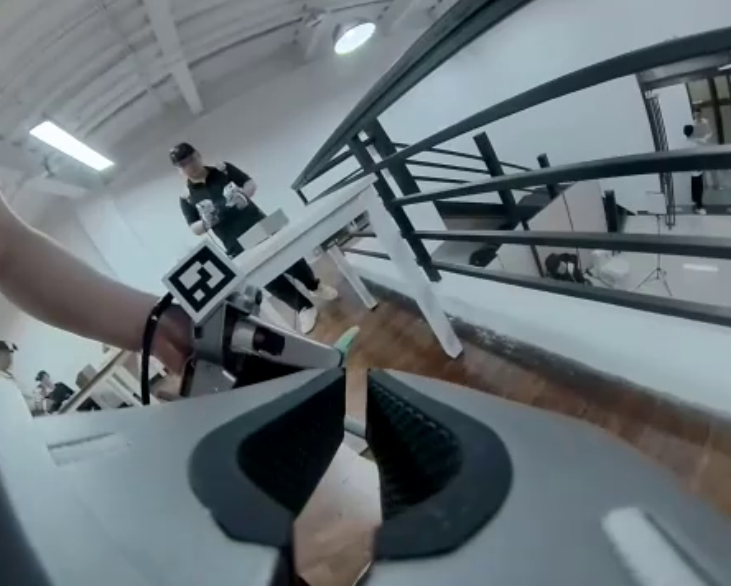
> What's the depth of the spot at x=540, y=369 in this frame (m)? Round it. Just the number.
0.69
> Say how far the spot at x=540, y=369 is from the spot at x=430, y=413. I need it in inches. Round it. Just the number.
33
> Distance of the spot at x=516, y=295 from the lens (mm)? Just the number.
841
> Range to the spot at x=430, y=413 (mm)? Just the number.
75
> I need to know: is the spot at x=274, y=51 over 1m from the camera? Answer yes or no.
yes
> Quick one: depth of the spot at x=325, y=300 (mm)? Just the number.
2022
